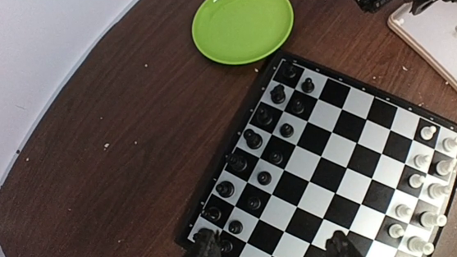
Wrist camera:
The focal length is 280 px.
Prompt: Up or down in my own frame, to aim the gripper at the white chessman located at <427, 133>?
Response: down

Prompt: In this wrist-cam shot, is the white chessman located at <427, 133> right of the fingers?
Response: yes

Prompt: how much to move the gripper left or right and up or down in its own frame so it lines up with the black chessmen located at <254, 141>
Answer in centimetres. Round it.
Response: 2 left, 8 down

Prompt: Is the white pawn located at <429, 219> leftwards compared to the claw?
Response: no

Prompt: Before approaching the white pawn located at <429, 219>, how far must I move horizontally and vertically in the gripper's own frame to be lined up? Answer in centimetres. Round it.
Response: 18 right, 14 down

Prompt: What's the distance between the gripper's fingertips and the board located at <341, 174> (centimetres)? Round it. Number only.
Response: 22

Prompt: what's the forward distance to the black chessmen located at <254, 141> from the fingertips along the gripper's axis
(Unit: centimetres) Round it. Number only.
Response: 20

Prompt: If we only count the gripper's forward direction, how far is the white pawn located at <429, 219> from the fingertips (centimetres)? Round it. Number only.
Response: 12

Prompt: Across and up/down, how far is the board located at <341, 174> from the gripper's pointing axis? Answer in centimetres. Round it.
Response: 8 right, 11 down

